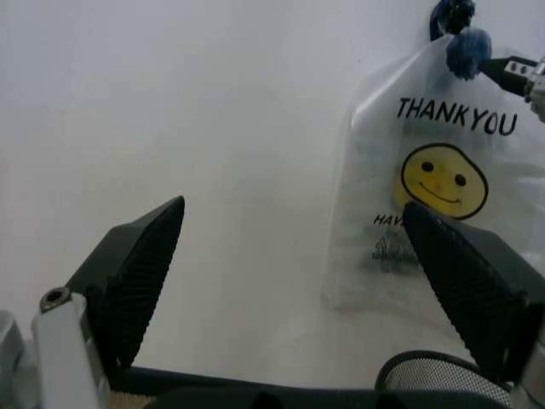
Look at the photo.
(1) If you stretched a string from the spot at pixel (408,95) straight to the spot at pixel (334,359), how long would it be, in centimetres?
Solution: approx. 40.6cm
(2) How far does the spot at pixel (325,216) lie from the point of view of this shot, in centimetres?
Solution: approx. 50.8cm
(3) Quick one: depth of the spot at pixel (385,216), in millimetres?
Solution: approx. 502mm
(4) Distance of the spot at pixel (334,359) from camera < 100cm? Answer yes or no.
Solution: yes
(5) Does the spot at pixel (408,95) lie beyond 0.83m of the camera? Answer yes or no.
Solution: no
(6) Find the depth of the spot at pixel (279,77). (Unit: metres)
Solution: approx. 0.456m
